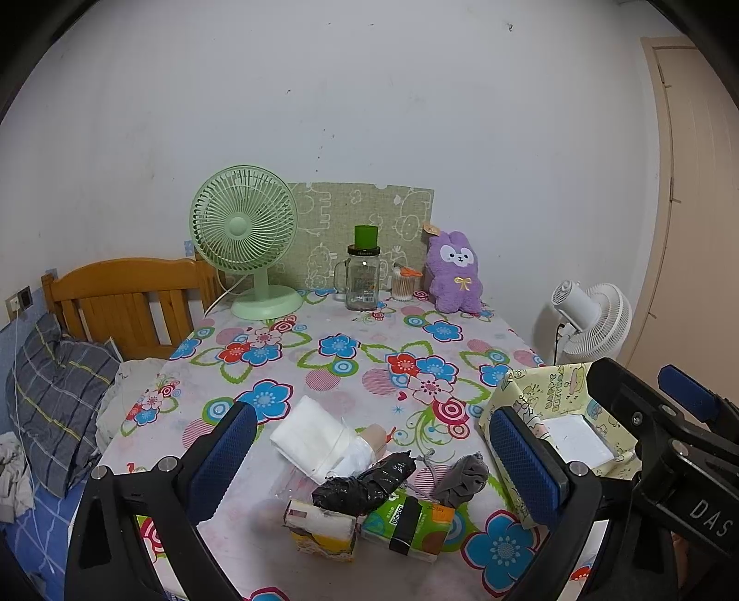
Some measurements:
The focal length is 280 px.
Prompt: Find the depth of the scuffed white wall at <369, 92>. (in mm)
Response: 541 millimeters

Prompt: Find the depth of the spot at <267, 317>. (in mm)
Response: 594 millimeters

Prompt: Find the depth of the floral worktop at <351, 351>. (in mm)
Response: 498 millimeters

Prompt: Find the depth of the spot at <219, 477>. (in mm)
Response: 73 millimeters

Prompt: Find the depth of the spot at <554, 401>. (in mm)
Response: 315 millimeters

Prompt: Find the depth of the spot at <395, 127>. (in mm)
Response: 594 millimeters

